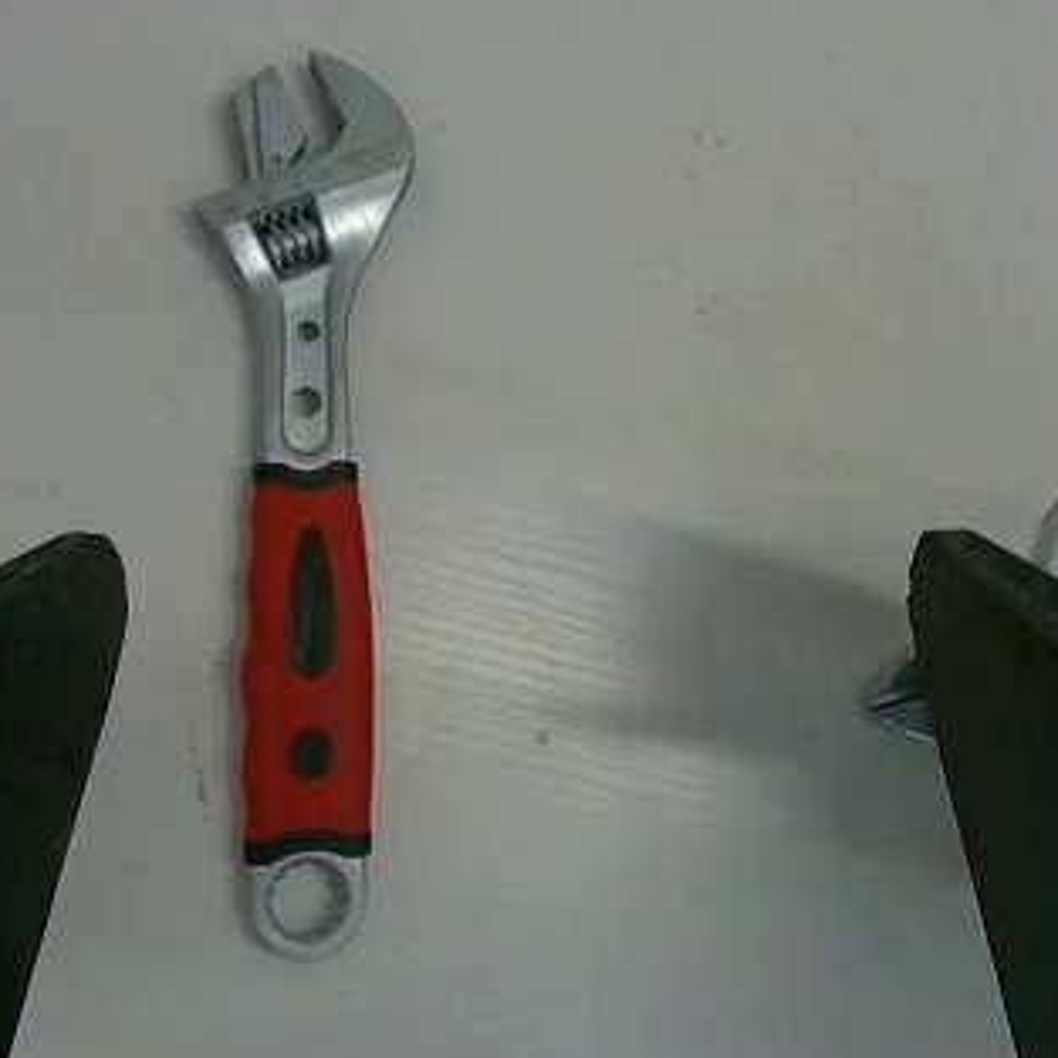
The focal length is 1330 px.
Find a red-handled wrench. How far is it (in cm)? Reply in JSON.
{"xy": [302, 224], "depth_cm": 37.7}
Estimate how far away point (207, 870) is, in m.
0.350
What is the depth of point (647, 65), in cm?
43.6
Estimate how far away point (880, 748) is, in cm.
41.2
